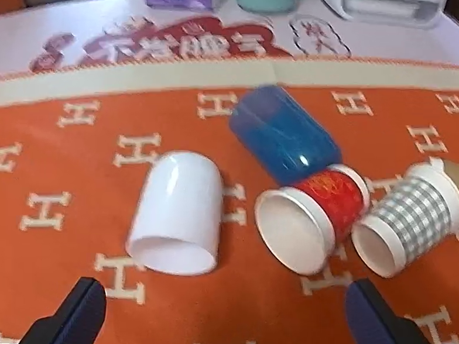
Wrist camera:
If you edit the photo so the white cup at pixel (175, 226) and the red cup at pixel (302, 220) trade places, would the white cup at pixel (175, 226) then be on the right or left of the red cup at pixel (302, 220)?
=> right
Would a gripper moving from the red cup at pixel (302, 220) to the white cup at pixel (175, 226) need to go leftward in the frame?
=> yes
